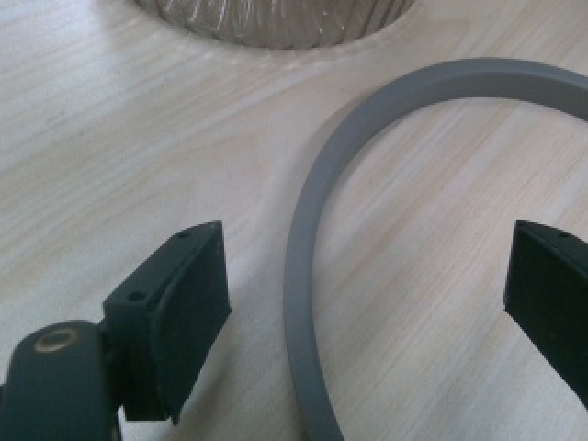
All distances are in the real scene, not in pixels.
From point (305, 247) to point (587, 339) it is 8 centimeters.
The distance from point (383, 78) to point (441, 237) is 8 centimeters.
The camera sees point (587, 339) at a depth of 7 centimeters.
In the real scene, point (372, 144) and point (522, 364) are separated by 9 centimeters, point to point.
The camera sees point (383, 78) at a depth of 17 centimeters.
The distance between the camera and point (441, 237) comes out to 14 centimeters.
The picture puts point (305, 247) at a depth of 13 centimeters.
